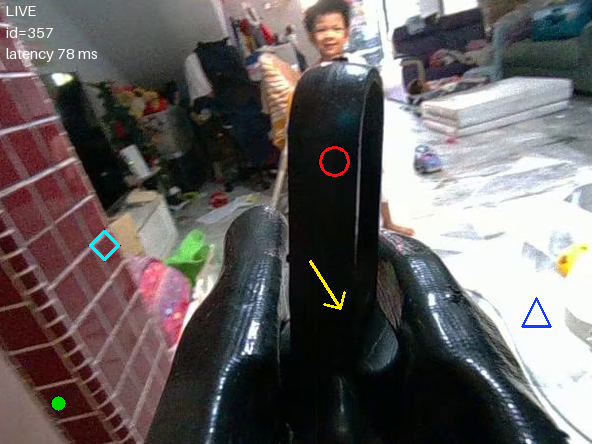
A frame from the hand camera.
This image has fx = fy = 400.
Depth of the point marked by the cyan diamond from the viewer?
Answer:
I'd estimate 20.7 in.
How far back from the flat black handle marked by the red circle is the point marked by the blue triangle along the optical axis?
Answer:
The point marked by the blue triangle is 42.7 in farther back.
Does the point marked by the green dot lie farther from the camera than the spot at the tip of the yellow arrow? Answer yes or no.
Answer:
yes
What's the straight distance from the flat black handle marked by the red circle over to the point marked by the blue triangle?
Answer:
Estimated: 52.0 in.
